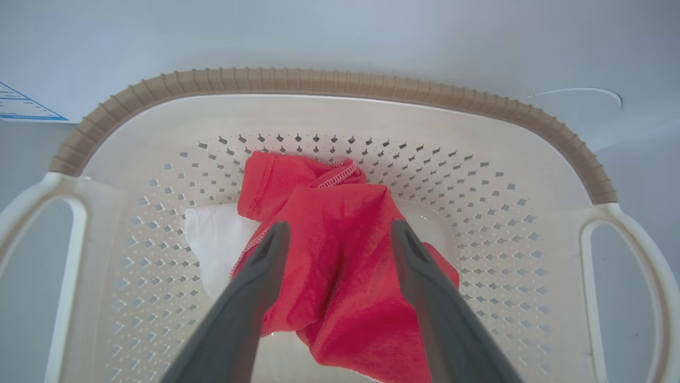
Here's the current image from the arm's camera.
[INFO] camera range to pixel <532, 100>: 9.1 inches
